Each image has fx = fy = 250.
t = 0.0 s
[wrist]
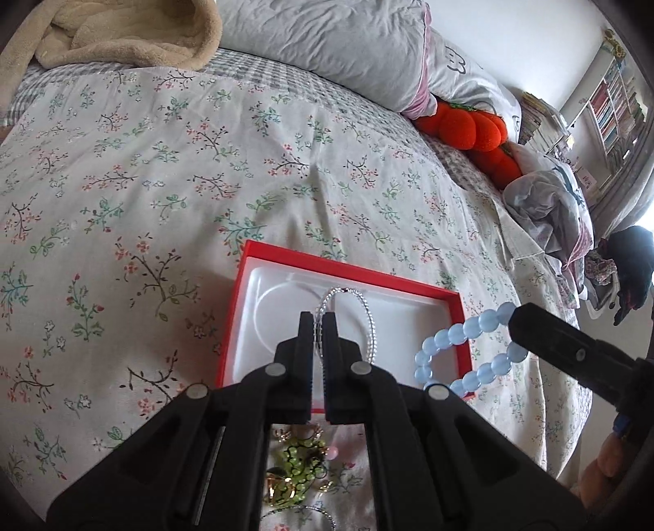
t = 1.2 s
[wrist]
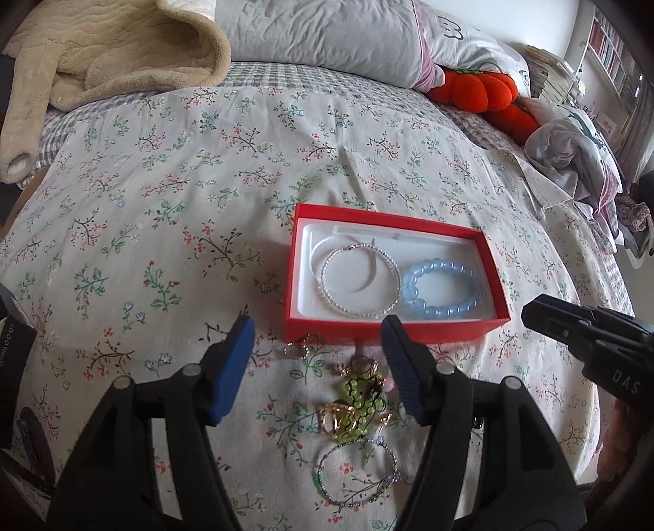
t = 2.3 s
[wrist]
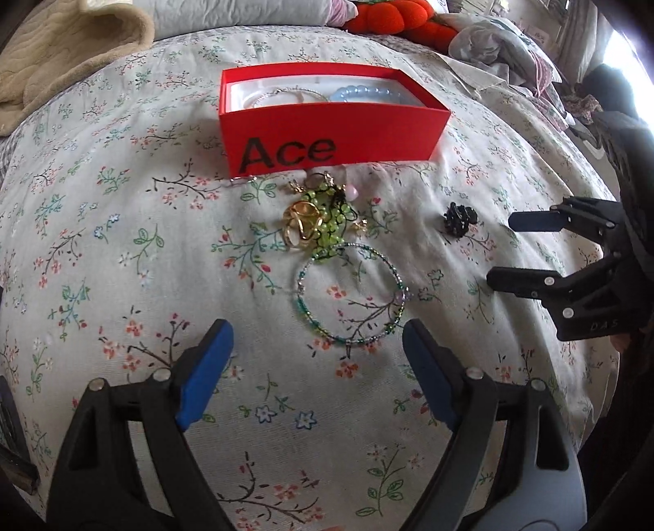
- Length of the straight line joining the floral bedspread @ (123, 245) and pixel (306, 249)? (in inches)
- 4.7 inches.
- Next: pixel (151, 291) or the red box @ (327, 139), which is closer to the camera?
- Pixel (151, 291).
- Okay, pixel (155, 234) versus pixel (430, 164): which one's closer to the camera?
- Pixel (155, 234).
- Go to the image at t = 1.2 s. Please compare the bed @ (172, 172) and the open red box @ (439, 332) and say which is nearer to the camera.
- The open red box.
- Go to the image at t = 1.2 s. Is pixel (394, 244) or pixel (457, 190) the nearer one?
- Pixel (394, 244).
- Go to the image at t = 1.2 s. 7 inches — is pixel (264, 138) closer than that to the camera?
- No.
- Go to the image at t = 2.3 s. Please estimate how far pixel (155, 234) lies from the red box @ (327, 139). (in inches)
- 5.2 inches.
